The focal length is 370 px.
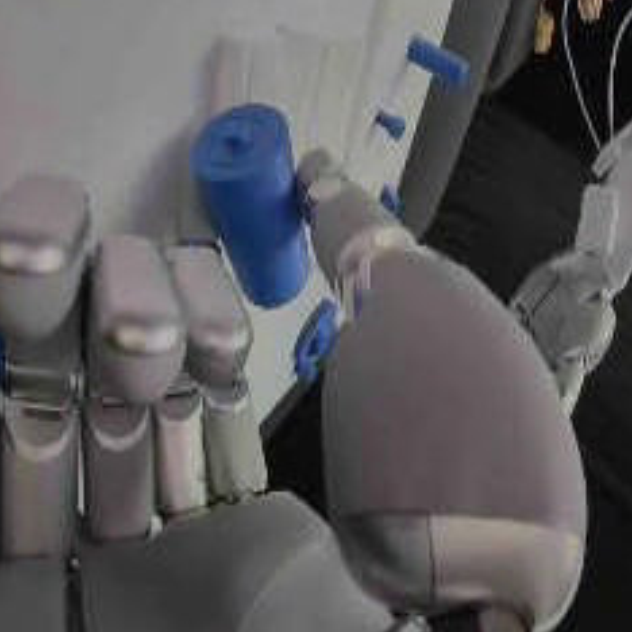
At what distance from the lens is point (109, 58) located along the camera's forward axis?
3.30 inches

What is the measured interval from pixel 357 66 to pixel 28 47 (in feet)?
0.591

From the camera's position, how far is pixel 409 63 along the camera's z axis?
25.1cm

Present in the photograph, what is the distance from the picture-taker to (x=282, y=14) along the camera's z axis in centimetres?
13.1

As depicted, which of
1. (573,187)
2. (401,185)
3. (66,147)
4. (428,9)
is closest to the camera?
(66,147)

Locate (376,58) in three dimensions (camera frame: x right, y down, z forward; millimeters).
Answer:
(41, -127, 203)

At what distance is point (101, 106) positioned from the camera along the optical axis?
8.9 centimetres

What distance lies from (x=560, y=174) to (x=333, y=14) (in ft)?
7.724

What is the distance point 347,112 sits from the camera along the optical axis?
0.215 metres

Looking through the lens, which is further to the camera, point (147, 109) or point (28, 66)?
point (147, 109)

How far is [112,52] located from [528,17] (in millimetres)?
1701

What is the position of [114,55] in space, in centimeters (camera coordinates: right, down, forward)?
(-5.8, -6.2, 8.5)

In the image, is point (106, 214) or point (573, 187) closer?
point (106, 214)

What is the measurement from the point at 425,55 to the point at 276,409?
332 millimetres

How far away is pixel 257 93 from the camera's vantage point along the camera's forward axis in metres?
0.135

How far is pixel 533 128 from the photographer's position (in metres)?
2.170

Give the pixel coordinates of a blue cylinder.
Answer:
[255,203]

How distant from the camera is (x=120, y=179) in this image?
0.356 feet
